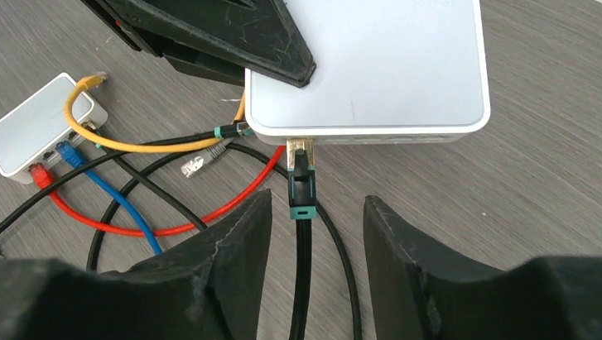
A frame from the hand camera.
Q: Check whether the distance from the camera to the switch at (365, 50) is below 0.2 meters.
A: Yep
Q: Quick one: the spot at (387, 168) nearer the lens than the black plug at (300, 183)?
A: Nope
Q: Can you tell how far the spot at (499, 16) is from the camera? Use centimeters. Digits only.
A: 35.8
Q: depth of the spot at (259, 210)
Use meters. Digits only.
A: 0.125
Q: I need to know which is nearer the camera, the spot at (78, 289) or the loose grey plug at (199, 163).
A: spot at (78, 289)
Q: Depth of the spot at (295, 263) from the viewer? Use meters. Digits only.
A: 0.294
